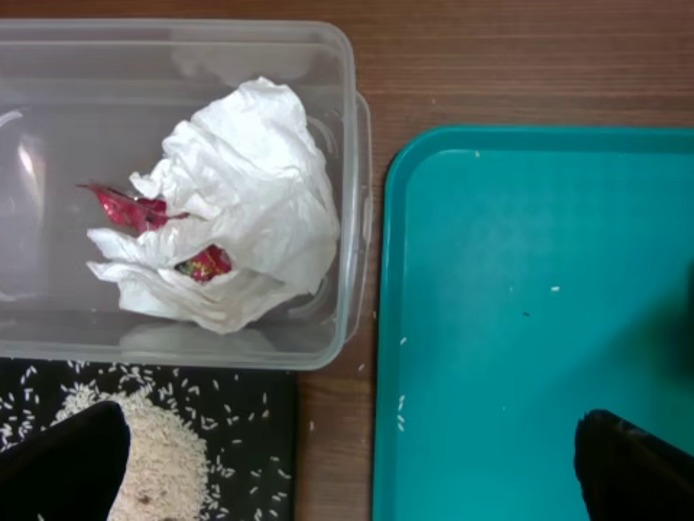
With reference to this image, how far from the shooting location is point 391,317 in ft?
1.11

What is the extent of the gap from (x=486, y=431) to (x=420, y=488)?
64 millimetres

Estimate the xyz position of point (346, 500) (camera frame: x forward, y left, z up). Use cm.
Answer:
(34.6, 0.0, -17.7)

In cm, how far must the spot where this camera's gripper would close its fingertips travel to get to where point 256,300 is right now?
21.4

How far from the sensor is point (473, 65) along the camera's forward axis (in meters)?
0.34

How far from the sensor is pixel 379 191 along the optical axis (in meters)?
0.34

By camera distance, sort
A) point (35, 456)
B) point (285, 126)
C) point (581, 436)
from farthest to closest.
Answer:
point (285, 126), point (581, 436), point (35, 456)

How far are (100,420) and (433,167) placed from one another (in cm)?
29.2

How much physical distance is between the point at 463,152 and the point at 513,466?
0.23m

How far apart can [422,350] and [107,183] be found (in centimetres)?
26.9

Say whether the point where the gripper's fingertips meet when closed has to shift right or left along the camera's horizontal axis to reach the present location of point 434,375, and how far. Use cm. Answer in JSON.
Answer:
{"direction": "right", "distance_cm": 6.3}

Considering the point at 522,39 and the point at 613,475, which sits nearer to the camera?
the point at 613,475

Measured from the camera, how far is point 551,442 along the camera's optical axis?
333 millimetres

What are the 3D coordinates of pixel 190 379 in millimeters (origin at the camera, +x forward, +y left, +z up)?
(352, 117, -89)

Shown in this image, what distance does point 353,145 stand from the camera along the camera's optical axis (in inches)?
9.75

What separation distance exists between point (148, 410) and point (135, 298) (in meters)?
0.09

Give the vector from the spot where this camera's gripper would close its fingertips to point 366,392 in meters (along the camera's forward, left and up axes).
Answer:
(0.251, -0.014, -0.063)

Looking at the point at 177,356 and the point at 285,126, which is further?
the point at 285,126

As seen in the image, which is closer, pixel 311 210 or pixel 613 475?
pixel 613 475

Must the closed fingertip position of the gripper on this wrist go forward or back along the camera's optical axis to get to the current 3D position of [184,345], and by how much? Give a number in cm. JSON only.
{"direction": "forward", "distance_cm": 19.4}

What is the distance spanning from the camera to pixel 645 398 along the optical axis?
1.074 ft

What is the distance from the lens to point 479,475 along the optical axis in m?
0.34

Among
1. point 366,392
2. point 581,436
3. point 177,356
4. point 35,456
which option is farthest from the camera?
point 366,392

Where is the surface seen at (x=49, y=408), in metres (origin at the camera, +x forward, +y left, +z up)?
(0.359, 0.227, -0.113)

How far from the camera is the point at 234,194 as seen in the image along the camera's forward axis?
0.32 metres

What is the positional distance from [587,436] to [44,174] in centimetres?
40.5

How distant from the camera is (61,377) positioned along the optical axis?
0.36 m
